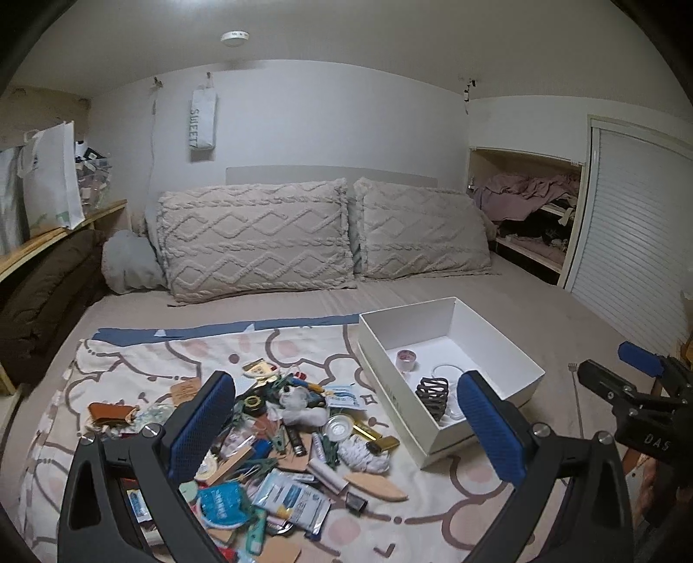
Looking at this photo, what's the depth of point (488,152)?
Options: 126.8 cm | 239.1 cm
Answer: 126.8 cm
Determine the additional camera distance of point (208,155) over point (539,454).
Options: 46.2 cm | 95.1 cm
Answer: 95.1 cm
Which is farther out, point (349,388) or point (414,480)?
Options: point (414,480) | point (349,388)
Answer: point (349,388)
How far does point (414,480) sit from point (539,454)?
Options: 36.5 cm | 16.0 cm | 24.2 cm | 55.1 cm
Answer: 36.5 cm
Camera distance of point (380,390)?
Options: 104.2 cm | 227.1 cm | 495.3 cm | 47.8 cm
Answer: 47.8 cm
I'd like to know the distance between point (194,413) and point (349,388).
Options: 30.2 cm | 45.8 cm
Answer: 45.8 cm
